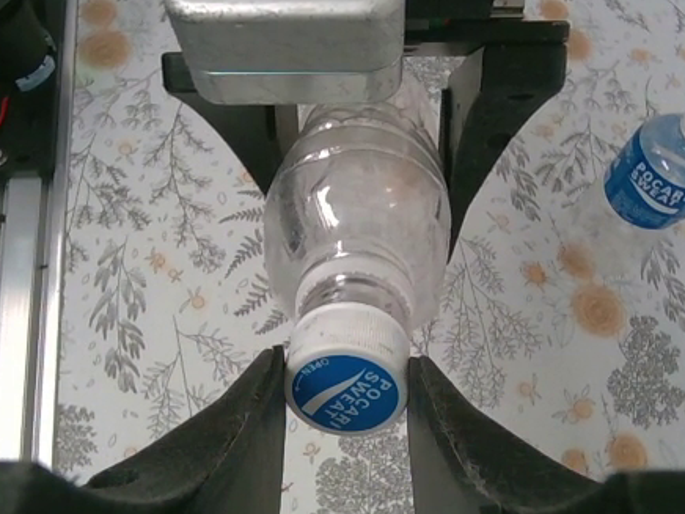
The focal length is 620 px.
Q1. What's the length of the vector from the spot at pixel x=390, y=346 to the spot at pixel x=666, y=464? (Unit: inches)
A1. Roughly 14.4in.

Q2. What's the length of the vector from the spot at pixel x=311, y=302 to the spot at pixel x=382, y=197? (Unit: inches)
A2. Roughly 1.6in.

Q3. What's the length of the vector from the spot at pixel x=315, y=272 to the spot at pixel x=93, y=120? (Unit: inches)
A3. Roughly 15.0in.

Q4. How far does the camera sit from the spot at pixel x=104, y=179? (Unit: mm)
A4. It's 458mm away.

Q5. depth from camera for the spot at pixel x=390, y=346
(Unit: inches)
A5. The spot at pixel x=390, y=346 sits about 5.5in away.

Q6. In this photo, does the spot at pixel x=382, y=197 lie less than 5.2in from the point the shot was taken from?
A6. no

